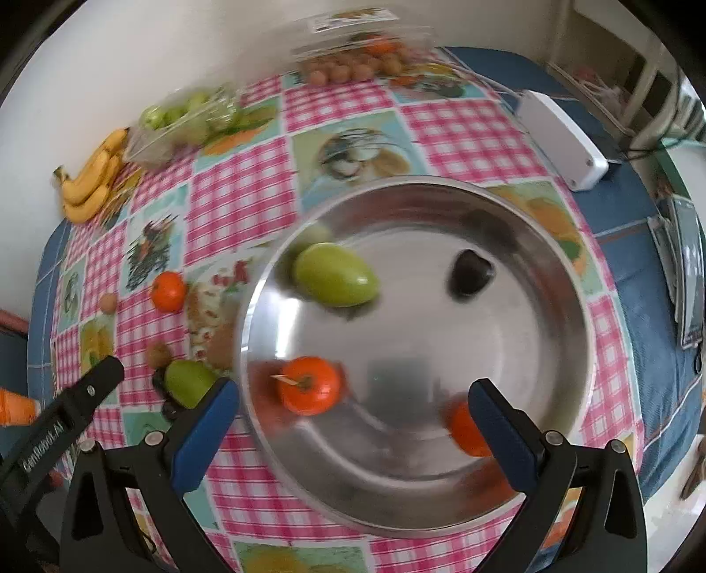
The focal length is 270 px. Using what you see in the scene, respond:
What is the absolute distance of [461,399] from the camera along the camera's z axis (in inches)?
6.45

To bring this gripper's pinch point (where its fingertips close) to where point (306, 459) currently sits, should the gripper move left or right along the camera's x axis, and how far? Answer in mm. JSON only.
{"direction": "left", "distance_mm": 30}

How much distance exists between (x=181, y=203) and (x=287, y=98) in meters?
0.197

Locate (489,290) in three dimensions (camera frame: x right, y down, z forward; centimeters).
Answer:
(9.9, -0.9, 17.8)

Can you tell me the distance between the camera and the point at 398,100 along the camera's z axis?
24.1 centimetres

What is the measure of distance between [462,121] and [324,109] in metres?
0.154

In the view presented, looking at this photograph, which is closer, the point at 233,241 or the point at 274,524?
the point at 274,524

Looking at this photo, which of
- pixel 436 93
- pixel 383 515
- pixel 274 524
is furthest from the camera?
pixel 436 93

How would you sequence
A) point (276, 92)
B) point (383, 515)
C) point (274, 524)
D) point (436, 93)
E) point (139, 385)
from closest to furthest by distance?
point (383, 515), point (274, 524), point (139, 385), point (436, 93), point (276, 92)

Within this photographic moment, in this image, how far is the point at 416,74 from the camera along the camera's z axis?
26.1 cm

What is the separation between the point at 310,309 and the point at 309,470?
0.112 m

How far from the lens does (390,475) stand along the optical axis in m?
0.156

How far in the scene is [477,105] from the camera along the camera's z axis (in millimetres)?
227

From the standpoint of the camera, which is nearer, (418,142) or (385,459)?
(385,459)

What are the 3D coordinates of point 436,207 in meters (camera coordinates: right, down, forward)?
(0.062, -0.070, 0.183)

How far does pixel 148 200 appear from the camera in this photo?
0.270m

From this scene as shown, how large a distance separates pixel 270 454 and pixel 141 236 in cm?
29.9

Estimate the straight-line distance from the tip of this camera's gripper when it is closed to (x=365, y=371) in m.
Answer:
0.052

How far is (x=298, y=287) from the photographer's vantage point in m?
0.190

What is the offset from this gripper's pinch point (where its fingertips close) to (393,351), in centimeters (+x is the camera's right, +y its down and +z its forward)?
(2.7, -0.4, 5.1)

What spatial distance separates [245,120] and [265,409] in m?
0.347

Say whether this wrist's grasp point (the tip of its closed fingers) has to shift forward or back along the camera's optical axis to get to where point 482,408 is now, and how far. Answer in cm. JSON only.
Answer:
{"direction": "back", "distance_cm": 3.8}

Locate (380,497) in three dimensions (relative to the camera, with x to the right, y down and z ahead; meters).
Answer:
(0.019, 0.128, 0.144)

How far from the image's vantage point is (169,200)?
0.260 metres

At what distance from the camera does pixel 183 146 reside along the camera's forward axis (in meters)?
0.270

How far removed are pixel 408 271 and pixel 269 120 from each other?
255mm

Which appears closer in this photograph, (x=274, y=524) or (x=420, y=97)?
(x=274, y=524)
